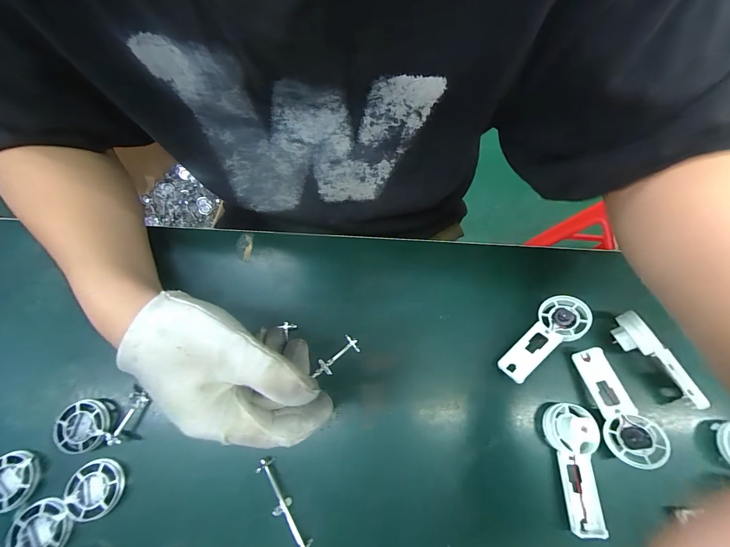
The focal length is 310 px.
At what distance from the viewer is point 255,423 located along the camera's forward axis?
18.6 centimetres

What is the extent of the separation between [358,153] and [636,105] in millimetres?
226

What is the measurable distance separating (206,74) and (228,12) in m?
0.064

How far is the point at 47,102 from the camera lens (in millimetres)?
230

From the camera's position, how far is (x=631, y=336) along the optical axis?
10.80 inches

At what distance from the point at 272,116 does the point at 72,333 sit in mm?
335

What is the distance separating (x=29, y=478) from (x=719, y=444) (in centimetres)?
57.3

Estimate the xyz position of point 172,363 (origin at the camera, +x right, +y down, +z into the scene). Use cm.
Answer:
(-11.0, 5.1, 17.7)

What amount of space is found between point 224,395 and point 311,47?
0.767 ft

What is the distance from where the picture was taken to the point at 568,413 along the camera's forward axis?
10.51 inches

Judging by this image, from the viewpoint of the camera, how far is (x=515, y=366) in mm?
272

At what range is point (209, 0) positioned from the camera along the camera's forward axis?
0.611ft

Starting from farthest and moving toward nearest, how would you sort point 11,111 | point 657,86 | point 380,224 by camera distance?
point 380,224 → point 11,111 → point 657,86

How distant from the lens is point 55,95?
231mm

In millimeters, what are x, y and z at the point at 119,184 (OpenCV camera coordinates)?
(-228, -82, 288)

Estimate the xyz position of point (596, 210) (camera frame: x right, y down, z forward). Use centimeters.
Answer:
(59.5, -16.2, 80.0)

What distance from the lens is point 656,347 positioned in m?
0.268

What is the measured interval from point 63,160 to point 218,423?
0.843 feet

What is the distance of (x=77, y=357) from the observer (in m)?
0.366

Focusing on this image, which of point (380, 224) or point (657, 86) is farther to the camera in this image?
point (380, 224)

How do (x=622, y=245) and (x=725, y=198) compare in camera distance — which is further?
(x=622, y=245)

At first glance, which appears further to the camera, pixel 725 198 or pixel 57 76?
pixel 57 76

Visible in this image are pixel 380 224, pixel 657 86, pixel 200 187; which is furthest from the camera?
pixel 200 187
